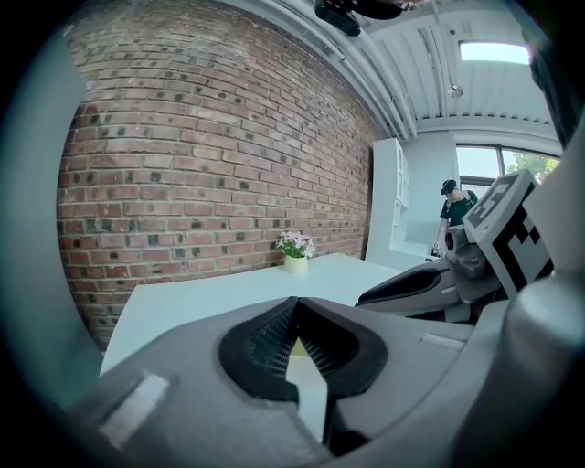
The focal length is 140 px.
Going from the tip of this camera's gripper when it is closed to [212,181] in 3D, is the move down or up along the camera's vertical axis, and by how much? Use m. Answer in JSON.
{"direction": "up", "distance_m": 0.254}

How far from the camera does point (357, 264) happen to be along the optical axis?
2.681 ft

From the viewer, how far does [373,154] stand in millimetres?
1379

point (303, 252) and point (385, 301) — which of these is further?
point (303, 252)

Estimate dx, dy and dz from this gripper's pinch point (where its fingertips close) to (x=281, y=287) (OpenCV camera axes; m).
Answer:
(-0.055, 0.164, 0.405)

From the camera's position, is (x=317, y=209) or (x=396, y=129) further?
(x=396, y=129)

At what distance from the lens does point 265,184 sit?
25.07 inches

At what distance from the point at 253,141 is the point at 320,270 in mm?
722

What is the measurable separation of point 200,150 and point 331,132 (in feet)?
2.897

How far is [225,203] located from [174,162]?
0.847 feet

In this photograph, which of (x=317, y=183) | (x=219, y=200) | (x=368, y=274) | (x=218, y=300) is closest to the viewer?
(x=218, y=300)

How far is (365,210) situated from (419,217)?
1.215 meters

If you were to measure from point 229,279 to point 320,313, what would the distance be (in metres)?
0.549

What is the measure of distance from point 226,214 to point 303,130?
66.5cm

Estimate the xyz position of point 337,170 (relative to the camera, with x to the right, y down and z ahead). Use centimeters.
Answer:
(33.1, -46.6, 97.3)

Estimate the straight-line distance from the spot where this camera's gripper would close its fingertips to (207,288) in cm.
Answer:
48.5

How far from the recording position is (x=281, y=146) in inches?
25.65

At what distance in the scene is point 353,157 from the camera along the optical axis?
3.603ft

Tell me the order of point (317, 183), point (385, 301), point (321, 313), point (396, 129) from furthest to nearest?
point (396, 129), point (317, 183), point (385, 301), point (321, 313)

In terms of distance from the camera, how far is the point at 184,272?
0.460 m

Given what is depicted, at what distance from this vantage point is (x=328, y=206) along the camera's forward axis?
3.154 ft

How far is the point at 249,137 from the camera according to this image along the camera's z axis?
54.1 cm

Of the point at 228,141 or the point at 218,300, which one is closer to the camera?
the point at 218,300

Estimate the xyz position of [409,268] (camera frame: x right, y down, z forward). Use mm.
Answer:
(1072, 340, 1037)

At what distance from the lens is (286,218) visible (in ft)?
2.441

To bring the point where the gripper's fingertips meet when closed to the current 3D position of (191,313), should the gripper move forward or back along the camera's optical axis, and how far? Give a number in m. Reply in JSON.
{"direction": "forward", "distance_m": 0.191}

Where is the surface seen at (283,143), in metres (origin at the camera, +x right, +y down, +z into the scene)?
(-0.055, -0.471, 0.657)
